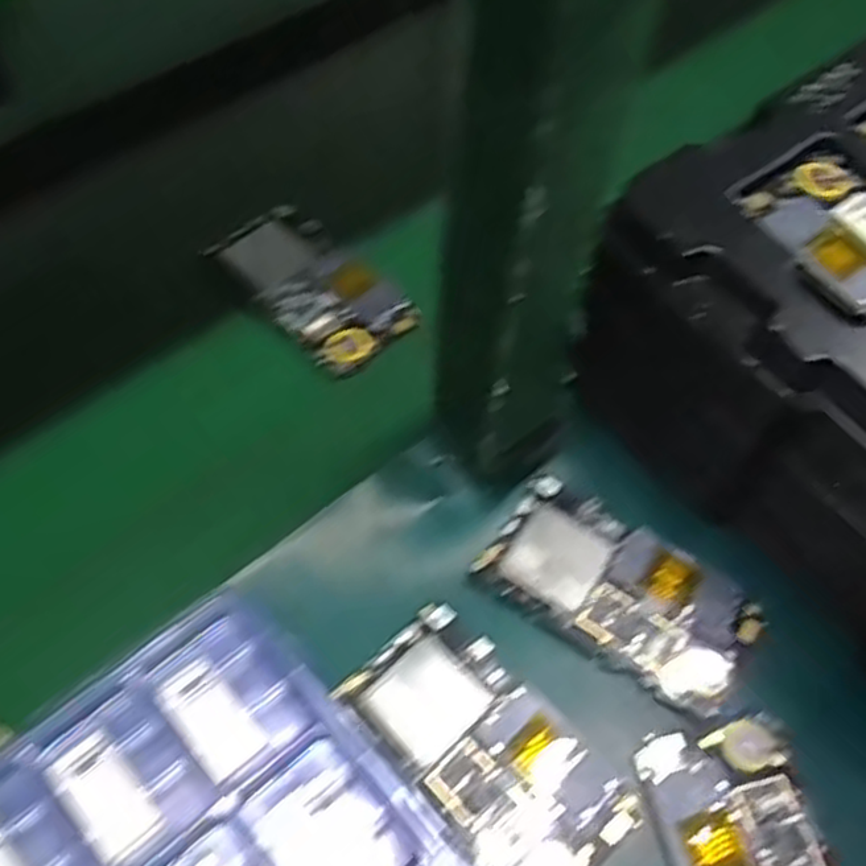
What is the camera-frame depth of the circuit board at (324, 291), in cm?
53.6
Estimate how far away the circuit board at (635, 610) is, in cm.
43.2
